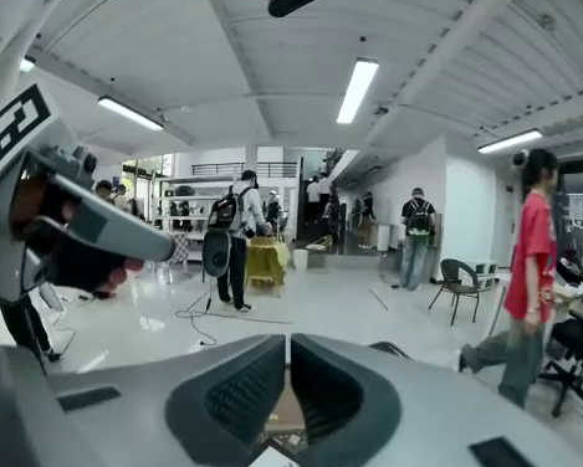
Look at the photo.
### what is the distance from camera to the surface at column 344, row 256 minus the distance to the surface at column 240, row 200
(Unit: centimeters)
210 centimetres.

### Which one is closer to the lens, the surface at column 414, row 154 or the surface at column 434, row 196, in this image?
The surface at column 434, row 196.

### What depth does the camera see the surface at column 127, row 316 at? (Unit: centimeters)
154 centimetres.

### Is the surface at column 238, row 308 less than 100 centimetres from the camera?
No.

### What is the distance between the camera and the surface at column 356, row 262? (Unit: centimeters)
384 centimetres.

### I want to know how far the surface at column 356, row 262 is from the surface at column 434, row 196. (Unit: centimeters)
203 centimetres.

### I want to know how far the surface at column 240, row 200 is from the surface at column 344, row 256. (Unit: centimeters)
278 centimetres.

